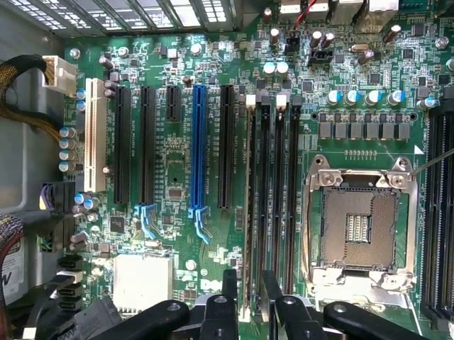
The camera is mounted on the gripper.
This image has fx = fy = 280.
**How wide must the gripper open to fit around the processor socket? Round it.**
approximately 3 inches

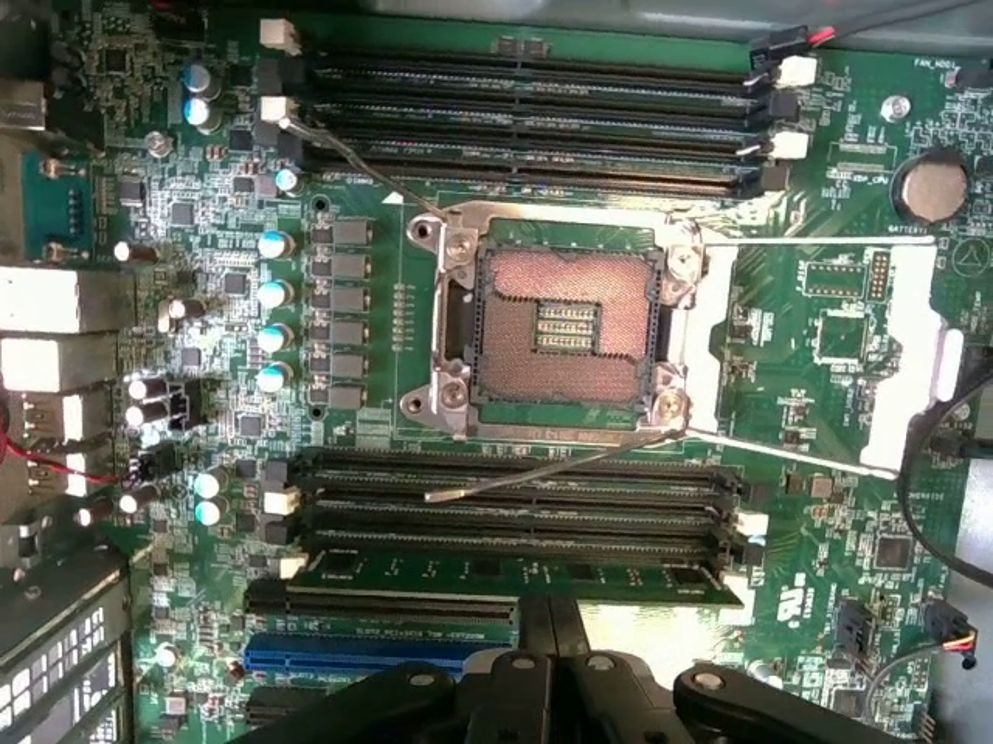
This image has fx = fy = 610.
**How wide must the gripper open to fit around the empty square processor socket? Round it.**
approximately 2 inches

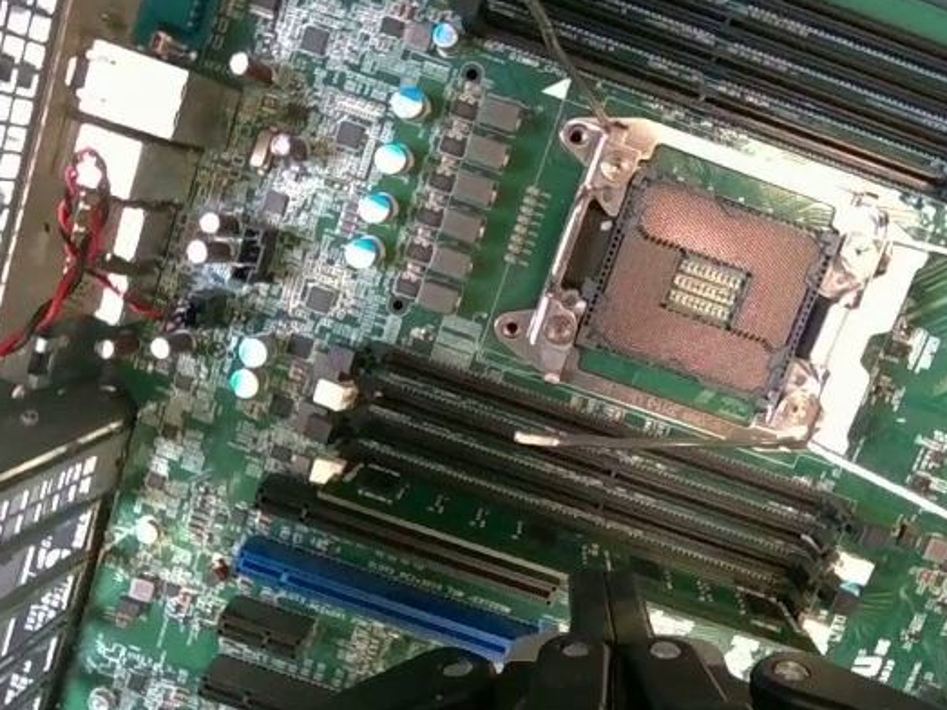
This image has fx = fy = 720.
**How wide must the gripper open to fit around the bare processor socket? Round it.**
approximately 3 inches

